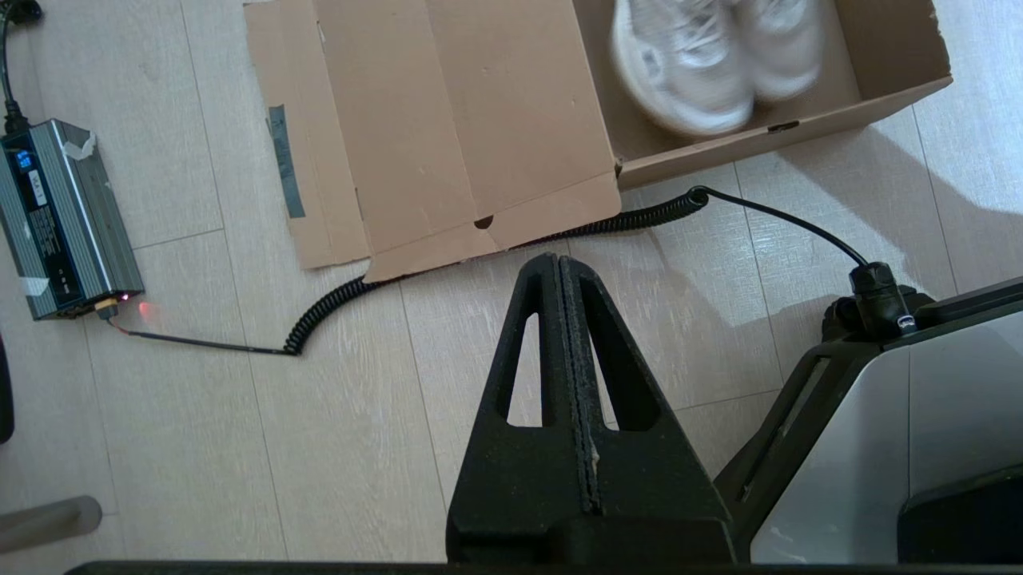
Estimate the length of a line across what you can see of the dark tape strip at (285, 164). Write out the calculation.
Actual size: about 14.7 cm
Edge pixels: (274, 106), (296, 217)
Apparent size = sqrt((296 - 274)^2 + (217 - 106)^2) = 113 px
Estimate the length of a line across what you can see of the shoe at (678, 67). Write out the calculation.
Actual size: about 12.7 cm
Edge pixels: (615, 67), (742, 67)
Apparent size = 742 - 615 = 127 px
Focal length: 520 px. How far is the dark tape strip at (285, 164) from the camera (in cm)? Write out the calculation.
Distance = focal length * actual size / apparent size = 520 * 14.7 / 113 = 67.6 cm
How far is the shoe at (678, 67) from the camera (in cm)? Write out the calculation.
Distance = focal length * actual size / apparent size = 520 * 12.7 / 127 = 52.0 cm
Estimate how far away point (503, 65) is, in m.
0.56
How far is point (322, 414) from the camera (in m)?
0.66
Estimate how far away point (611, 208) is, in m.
0.51
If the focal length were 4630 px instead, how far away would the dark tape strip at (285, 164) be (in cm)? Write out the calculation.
Distance = focal length * actual size / apparent size = 4630 * 14.7 / 113 = 602.3 cm
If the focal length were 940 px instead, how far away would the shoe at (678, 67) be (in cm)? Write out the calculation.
Distance = focal length * actual size / apparent size = 940 * 12.7 / 127 = 94.0 cm
